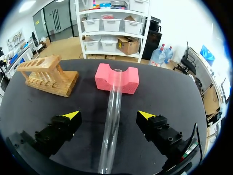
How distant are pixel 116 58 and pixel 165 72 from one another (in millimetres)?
1395

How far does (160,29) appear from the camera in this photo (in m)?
1.063

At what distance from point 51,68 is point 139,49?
61.75 inches

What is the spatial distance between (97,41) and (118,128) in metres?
1.415

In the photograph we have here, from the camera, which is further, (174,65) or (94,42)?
(174,65)

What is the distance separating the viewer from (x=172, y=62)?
1619 millimetres

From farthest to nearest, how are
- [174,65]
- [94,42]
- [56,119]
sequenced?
[174,65] > [94,42] > [56,119]

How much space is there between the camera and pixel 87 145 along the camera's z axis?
0.308 ft

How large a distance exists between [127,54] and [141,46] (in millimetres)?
333

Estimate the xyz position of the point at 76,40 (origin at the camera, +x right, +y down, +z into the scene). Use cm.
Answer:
(-129.5, -162.7, 227.4)

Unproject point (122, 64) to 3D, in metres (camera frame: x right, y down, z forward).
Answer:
(0.033, -0.058, 0.220)

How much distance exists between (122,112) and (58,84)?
14.2 centimetres

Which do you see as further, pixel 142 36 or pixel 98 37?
pixel 98 37

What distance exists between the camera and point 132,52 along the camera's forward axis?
4.332ft

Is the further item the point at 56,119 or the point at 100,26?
the point at 100,26

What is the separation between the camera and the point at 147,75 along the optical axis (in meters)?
0.196

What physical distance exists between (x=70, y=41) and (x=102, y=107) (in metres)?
3.165

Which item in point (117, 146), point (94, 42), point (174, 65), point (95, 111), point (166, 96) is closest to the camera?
point (117, 146)

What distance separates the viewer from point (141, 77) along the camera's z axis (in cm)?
19.0

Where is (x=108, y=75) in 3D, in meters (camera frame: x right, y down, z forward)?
(-0.006, -0.018, 0.148)

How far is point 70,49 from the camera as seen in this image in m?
1.861

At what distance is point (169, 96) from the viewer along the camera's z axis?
158mm

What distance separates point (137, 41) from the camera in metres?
1.187
